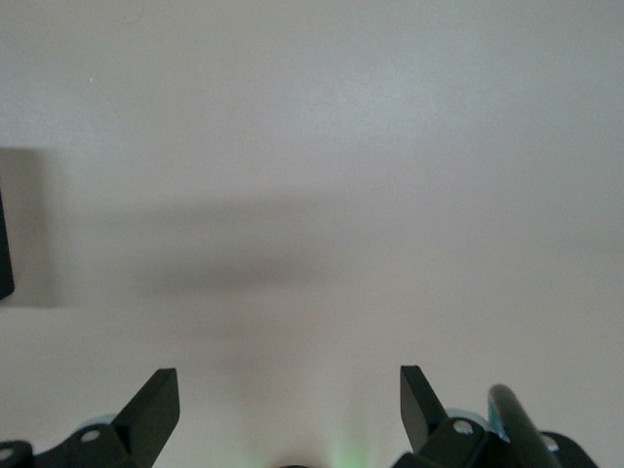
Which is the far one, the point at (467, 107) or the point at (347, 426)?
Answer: The point at (347, 426)
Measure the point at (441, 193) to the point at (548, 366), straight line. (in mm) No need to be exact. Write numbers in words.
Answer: Three hundred fifty-three millimetres
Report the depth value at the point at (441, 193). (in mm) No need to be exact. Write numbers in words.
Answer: Five hundred fifty-six millimetres
